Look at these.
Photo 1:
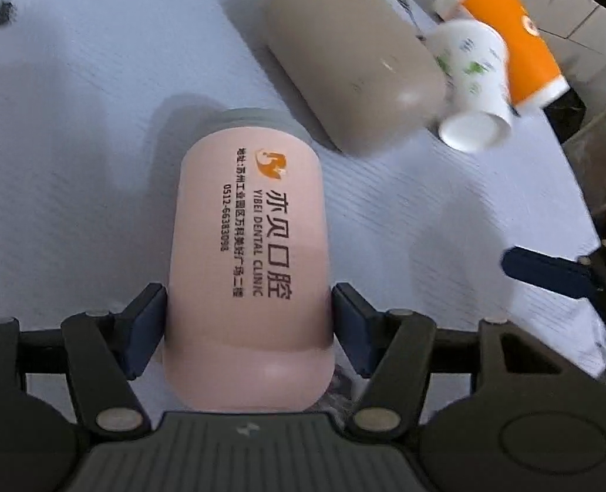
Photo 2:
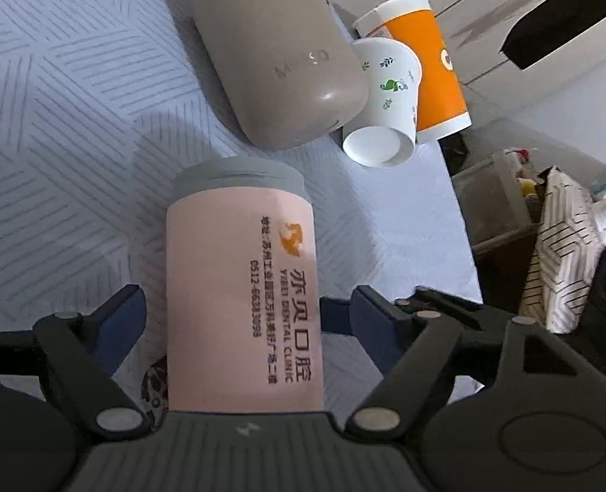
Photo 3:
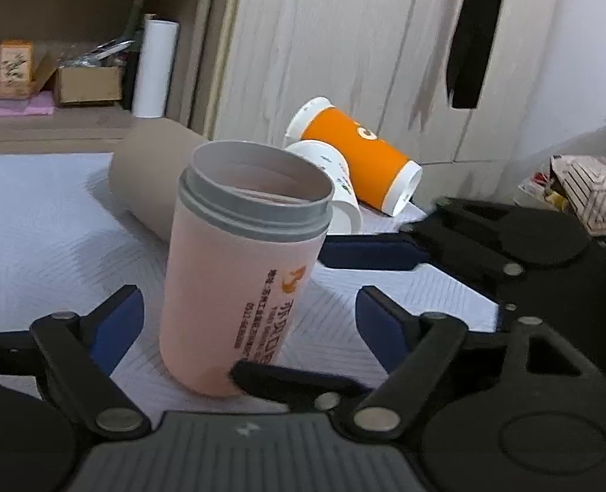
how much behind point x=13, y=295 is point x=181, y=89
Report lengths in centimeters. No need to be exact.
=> 49
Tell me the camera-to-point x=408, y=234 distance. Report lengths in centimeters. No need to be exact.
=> 21
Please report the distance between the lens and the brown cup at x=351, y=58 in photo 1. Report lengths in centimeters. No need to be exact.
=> 21
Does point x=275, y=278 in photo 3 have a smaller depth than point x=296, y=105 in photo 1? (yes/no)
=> Yes.
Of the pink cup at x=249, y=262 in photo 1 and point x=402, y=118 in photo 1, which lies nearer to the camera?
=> pink cup at x=249, y=262 in photo 1
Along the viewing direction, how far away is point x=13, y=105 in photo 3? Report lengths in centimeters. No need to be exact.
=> 59
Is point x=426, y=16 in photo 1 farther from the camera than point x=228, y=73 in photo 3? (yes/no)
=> No.
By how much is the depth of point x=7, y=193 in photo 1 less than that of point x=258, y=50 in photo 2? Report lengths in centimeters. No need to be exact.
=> 3
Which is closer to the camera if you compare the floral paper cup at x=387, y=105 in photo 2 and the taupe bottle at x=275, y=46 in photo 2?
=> taupe bottle
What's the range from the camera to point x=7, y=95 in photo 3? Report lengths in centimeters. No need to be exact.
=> 59
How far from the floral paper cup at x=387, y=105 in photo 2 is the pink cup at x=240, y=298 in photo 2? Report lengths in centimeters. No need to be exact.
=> 20
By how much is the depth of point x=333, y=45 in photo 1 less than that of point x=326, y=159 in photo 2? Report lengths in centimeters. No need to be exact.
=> 9
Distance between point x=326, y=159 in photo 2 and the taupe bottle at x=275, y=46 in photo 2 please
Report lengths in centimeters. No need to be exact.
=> 11
